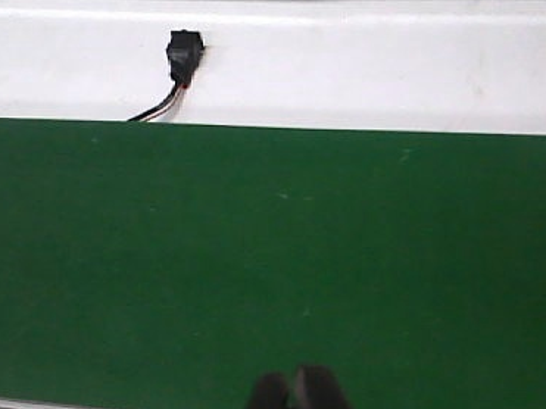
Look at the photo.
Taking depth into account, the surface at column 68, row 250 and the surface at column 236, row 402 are 11.1cm apart.
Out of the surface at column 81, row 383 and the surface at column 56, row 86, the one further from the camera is the surface at column 56, row 86.
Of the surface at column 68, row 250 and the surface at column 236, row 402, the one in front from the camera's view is the surface at column 236, row 402.
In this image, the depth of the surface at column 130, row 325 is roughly 30.8cm.
